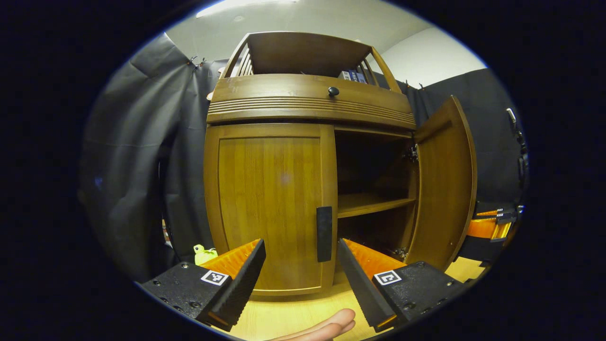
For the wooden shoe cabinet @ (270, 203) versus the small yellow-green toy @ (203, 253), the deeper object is the small yellow-green toy.
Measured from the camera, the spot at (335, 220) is 31cm away.
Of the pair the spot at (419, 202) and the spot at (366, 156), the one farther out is the spot at (366, 156).
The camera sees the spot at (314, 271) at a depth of 30cm.
